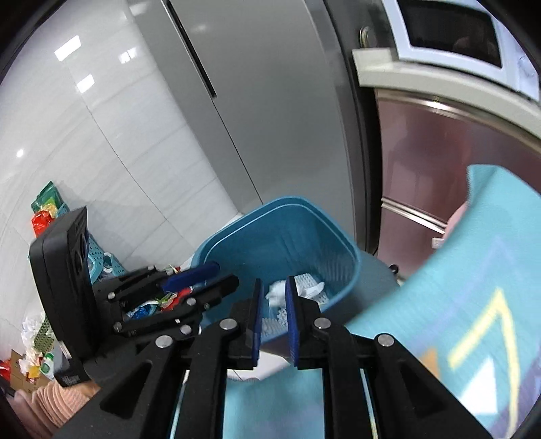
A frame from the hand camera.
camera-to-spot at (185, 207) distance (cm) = 119
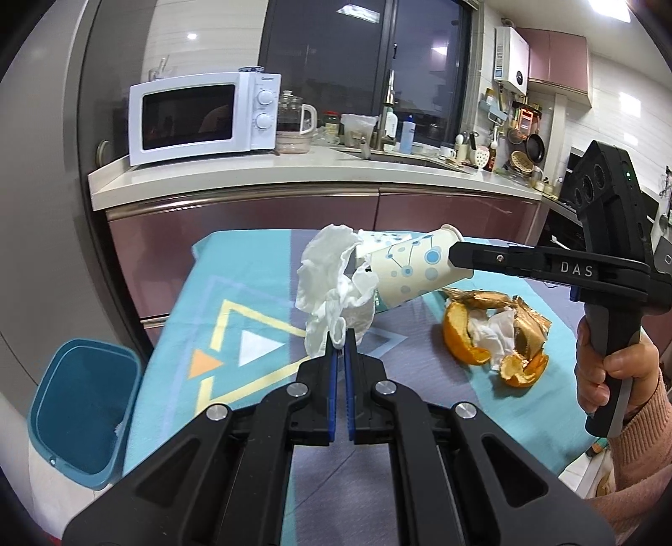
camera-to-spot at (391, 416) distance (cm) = 7
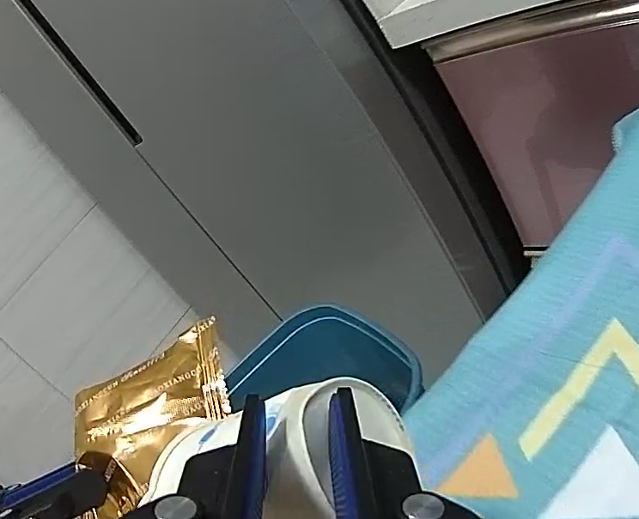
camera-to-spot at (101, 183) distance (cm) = 112
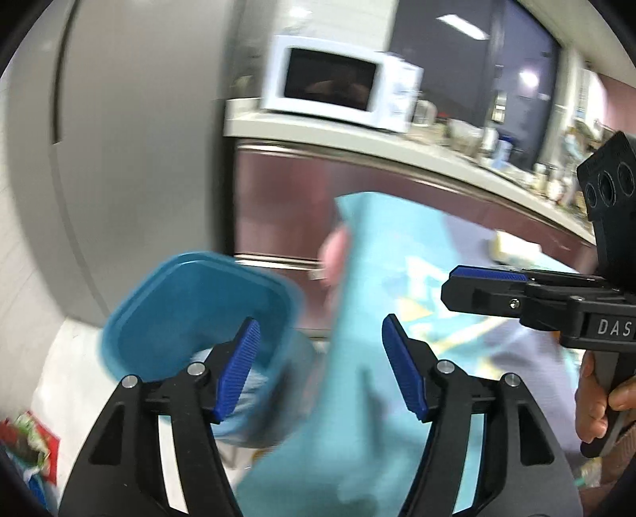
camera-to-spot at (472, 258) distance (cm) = 31
